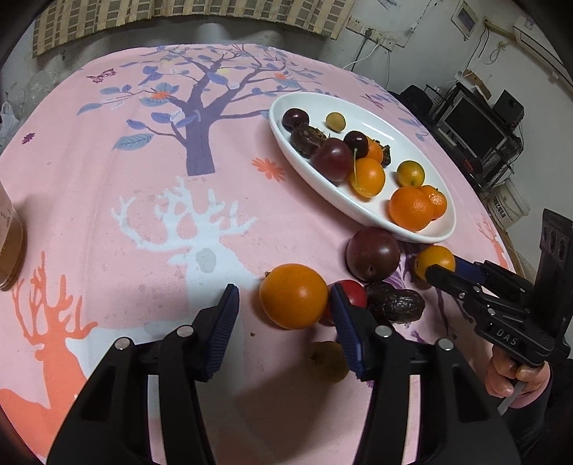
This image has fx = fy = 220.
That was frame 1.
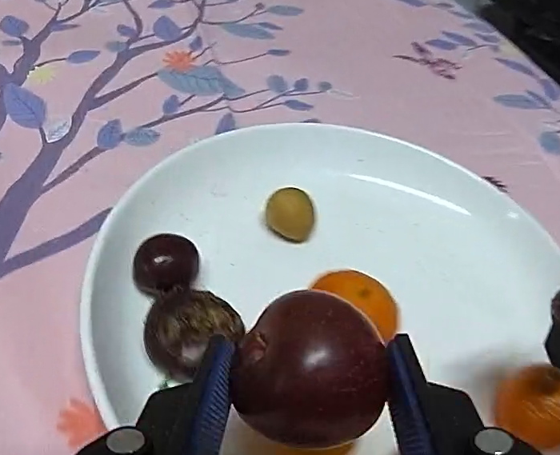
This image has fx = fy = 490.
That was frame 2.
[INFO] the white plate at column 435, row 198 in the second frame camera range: 29.6 centimetres.
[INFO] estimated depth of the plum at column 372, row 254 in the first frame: 14.2 centimetres.
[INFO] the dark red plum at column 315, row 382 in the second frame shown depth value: 10.2 centimetres.
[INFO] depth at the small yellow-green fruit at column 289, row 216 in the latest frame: 25.2 centimetres.
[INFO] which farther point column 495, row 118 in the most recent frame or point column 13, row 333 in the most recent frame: Point column 495, row 118 in the most recent frame.
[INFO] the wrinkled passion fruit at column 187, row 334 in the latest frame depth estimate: 18.4 centimetres.
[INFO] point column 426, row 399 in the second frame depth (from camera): 9.0 centimetres.
